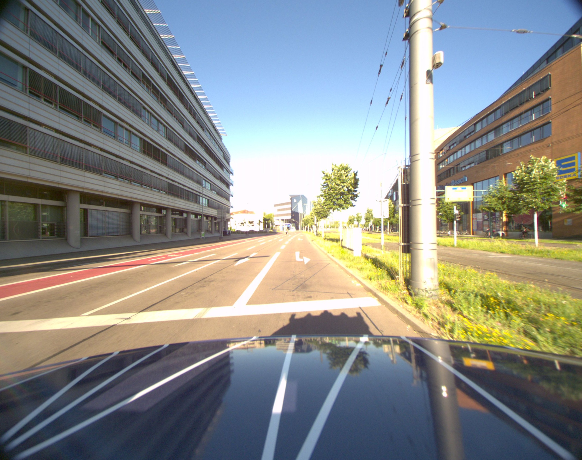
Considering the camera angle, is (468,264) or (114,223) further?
(114,223)

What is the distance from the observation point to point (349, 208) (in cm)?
1446

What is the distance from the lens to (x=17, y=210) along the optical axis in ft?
41.0

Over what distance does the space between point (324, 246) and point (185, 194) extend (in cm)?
2314

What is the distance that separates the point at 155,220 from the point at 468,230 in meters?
56.4

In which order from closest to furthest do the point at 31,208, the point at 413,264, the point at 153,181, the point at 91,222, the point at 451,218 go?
the point at 413,264, the point at 31,208, the point at 91,222, the point at 153,181, the point at 451,218

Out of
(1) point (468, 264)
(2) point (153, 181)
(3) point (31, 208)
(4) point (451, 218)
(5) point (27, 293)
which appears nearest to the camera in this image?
(5) point (27, 293)

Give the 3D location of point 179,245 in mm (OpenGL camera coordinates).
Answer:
(-12065, -1716, -23141)

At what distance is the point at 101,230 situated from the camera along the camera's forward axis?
17455 mm

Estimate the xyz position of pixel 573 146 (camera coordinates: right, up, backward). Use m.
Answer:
(34.52, 10.12, -25.26)

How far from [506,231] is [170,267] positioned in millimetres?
47995

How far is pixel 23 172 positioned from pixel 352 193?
18412 mm

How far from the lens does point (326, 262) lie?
1024 cm

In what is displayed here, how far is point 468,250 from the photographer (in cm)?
1584

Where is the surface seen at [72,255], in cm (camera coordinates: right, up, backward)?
(-1452, -167, -1437)

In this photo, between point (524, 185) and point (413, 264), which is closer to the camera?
point (413, 264)

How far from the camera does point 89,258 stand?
13.5m

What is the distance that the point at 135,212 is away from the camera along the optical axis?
2053 centimetres

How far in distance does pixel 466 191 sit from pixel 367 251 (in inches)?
1017

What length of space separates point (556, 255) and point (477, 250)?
3.88 metres

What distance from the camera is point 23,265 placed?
1100cm

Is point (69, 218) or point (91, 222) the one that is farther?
point (91, 222)

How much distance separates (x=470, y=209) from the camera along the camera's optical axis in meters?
42.5
